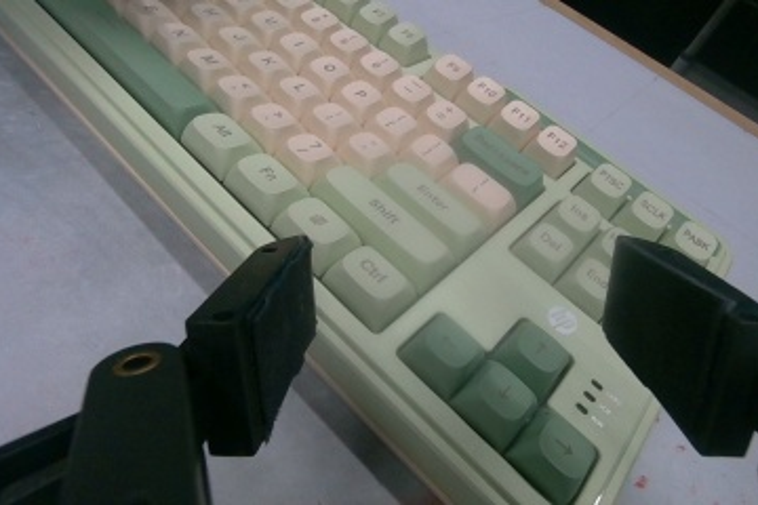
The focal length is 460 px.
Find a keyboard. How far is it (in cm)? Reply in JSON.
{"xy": [287, 112], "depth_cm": 16.3}
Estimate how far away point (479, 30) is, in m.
0.331
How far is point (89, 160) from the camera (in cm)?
16.0
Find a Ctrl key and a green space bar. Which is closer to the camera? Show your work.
Ctrl key: at (365, 280), depth ≈ 12.8 cm
Green space bar: at (135, 64), depth ≈ 15.7 cm
Depths: 12.8 < 15.7
Answer: Ctrl key
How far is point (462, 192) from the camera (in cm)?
16.2
